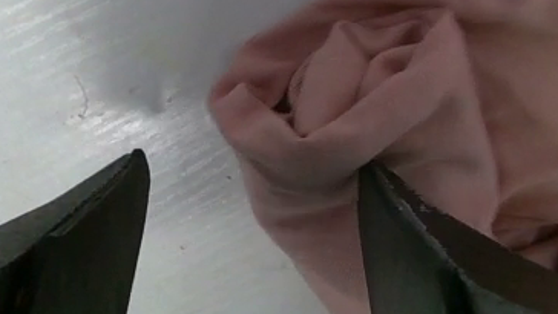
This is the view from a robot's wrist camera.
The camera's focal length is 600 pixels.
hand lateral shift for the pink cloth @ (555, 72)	right 8 cm
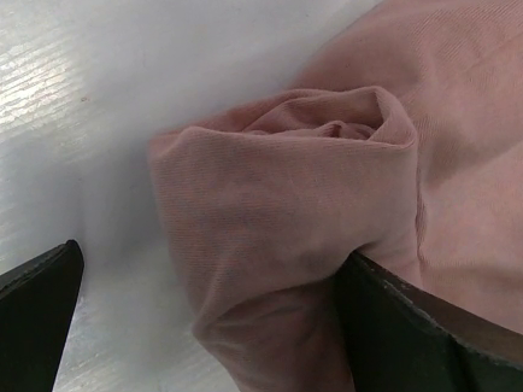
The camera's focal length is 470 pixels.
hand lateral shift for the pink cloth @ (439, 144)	right 7 cm
